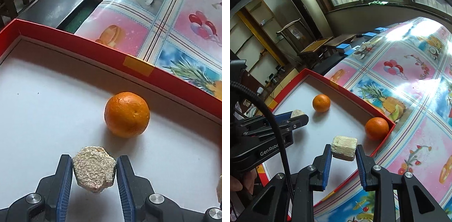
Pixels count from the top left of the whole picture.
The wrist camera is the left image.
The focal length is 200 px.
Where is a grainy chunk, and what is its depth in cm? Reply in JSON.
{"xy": [94, 173], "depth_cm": 11.0}
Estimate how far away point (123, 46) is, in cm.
19.5
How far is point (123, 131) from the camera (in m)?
0.138
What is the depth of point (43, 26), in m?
0.165
